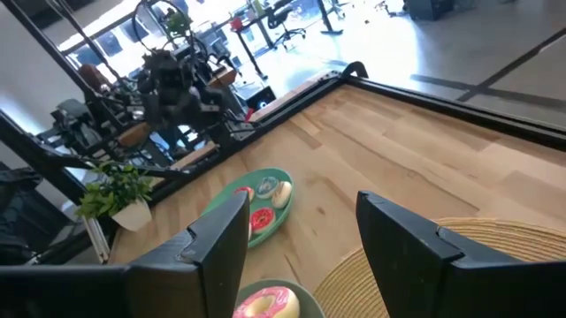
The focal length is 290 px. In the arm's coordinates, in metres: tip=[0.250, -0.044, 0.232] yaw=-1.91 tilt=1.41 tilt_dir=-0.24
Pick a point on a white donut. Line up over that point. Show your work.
White donut: at (274, 303)
Spot straight below the gripper: below the image
Offset right in the image ~ -0.126 m
Offset up in the image ~ 0.101 m
Image right, in the arm's axes = (cos(yaw), sin(yaw)) = (cos(-1.91), sin(-1.91)) = (-0.333, -0.943)
Image up, in the arm's axes = (-sin(yaw), cos(yaw)) = (0.943, -0.333)
Move = offset right * image right + offset up * image up = -0.126 * (-0.333, -0.943) + 0.101 * (0.943, -0.333) = (0.137, 0.085) m
Target = tip + move = (0.250, -0.044) + (0.137, 0.085) = (0.387, 0.041) m
Length of the move = sqrt(0.137**2 + 0.085**2) = 0.161 m
Lined up before moving (within 0.02 m)? 0.161 >= 0.02, so no
